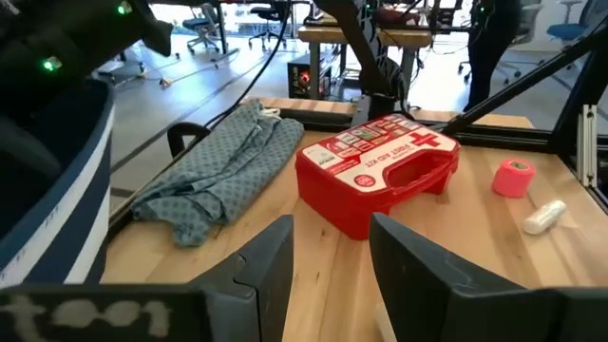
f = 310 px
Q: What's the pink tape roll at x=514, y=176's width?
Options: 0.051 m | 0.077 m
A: 0.051 m
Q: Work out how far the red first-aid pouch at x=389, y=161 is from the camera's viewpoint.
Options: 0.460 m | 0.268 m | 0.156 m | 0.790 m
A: 0.460 m
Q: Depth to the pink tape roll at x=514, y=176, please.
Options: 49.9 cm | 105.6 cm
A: 49.9 cm
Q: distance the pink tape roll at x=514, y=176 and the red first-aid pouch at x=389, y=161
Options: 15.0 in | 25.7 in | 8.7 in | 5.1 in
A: 8.7 in
